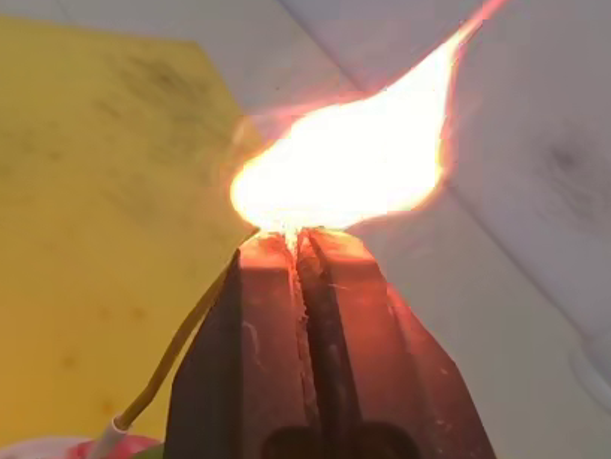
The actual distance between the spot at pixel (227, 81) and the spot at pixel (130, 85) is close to 155 millimeters.
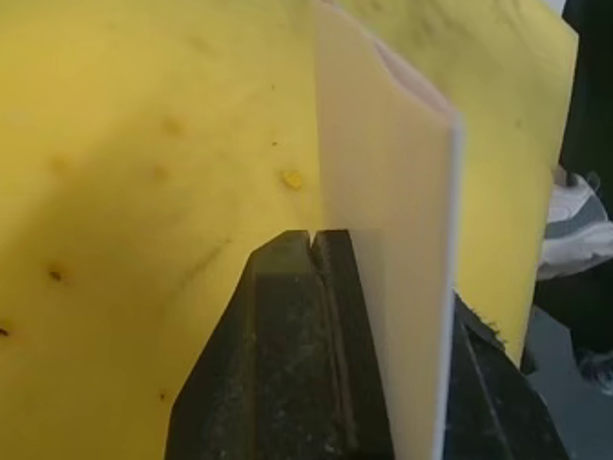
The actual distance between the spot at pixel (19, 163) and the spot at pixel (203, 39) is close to 71 millimeters.
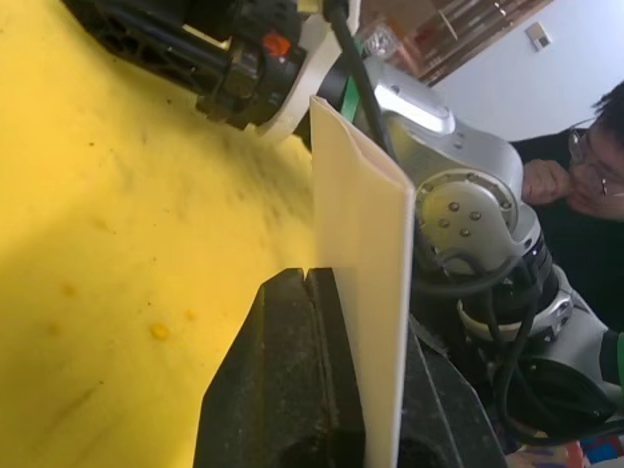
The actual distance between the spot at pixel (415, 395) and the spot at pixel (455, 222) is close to 212 millimeters.
